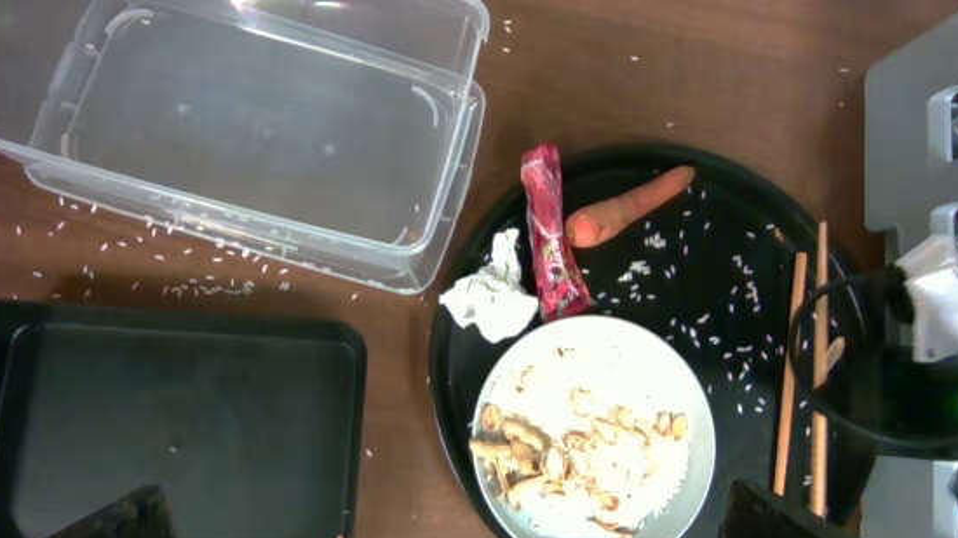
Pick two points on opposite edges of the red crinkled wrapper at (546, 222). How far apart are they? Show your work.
Real span ≈ 12.9 cm
Edges: (529, 152), (569, 314)
Span in the image = √((569 - 529)² + (314 - 152)²) = 167 px
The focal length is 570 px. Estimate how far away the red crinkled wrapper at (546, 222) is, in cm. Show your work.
Distance from the camera = focal length · real span / span in the image = 570 · 12.9 / 167 = 44.0 cm
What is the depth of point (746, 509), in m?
0.089
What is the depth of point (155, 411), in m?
0.408
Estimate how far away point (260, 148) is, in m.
0.447
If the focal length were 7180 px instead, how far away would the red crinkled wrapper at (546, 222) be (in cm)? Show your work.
Distance from the camera = focal length · real span / span in the image = 7180 · 12.9 / 167 = 554.6 cm
